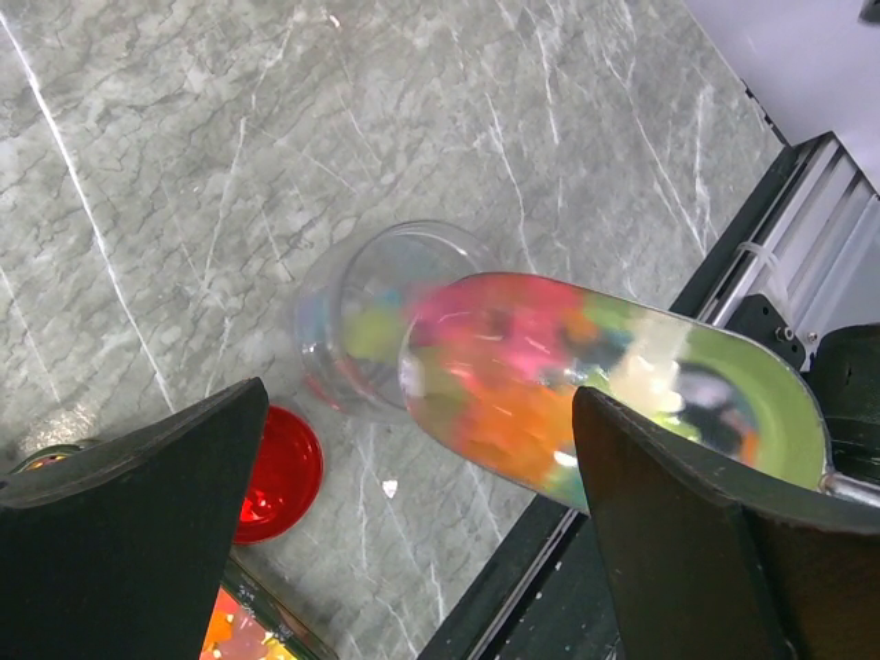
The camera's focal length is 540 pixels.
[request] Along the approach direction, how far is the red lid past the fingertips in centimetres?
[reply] 3.0 centimetres
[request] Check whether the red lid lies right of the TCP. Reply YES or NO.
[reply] NO
